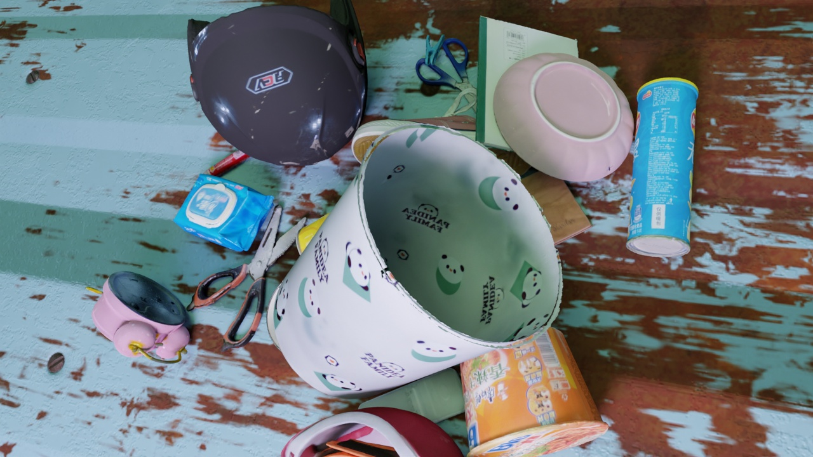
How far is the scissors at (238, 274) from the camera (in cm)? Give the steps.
Edges: (303, 218), (238, 347)
True size across the view ≈ 20.9 cm
Size in pixels = √((303 − 238)² + (347 − 218)²) = 144 px
Focal length ≈ 580 px
Depth = focal length × true size ÷ size in pixels = 580 × 20.9 ÷ 144 = 84.2 cm
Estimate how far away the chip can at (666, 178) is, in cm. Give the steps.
Edges: (667, 77), (657, 256)
True size across the view ≈ 21.9 cm
Size in pixels = √((667 − 657)² + (256 − 77)²) = 179 px
Depth = focal length × true size ÷ size in pixels = 580 × 21.9 ÷ 179 = 71.0 cm
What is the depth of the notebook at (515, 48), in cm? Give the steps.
Edges: (509, 23), (509, 150)
True size across the view ≈ 17.0 cm
Size in pixels = 150 − 23 = 127 px
Depth = focal length × true size ÷ size in pixels = 580 × 17.0 ÷ 127 = 77.6 cm
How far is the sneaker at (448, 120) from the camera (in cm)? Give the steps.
Edges: (352, 150), (530, 166)
True size across the view ≈ 24.1 cm
Size in pixels = √((530 − 352)² + (166 − 150)²) = 179 px
Depth = focal length × true size ÷ size in pixels = 580 × 24.1 ÷ 179 = 78.1 cm
